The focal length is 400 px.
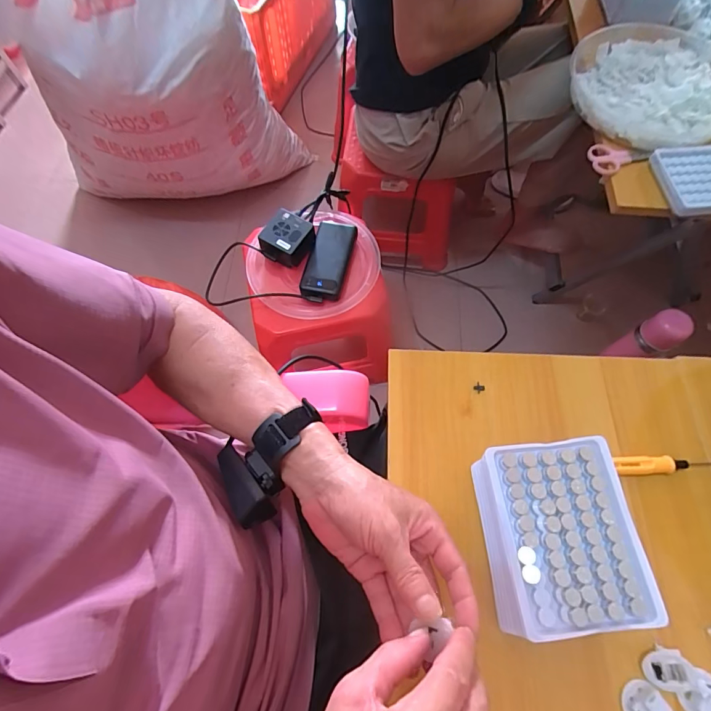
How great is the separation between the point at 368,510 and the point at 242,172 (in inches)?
34.11

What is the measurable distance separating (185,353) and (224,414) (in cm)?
6.3

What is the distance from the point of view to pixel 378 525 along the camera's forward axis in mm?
283

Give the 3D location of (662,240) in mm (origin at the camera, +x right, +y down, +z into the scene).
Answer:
(552, -206, 726)

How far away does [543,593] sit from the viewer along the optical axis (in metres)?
0.284

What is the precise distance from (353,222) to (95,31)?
45.1 cm

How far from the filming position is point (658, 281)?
831 mm

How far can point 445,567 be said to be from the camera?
300 mm

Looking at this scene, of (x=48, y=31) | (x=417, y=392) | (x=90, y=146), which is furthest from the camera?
(x=90, y=146)

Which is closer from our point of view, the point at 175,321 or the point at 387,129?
the point at 175,321

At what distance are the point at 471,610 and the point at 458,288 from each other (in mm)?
827

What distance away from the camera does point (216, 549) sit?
1.000 ft

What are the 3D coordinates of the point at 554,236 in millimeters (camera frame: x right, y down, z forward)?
(447, -268, 910)

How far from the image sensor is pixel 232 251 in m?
0.730

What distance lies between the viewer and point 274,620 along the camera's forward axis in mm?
339

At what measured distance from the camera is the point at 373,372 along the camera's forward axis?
0.859 metres

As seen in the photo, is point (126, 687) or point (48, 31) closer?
point (126, 687)

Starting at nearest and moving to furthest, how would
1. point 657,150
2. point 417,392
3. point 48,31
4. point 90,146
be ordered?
point 417,392 → point 657,150 → point 48,31 → point 90,146

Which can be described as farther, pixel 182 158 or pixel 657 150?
pixel 182 158

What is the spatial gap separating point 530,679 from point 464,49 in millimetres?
663

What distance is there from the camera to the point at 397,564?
0.277 metres

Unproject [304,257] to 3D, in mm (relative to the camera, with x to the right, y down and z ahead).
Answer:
(-89, -171, 709)

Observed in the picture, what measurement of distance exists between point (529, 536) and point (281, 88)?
112.8 centimetres
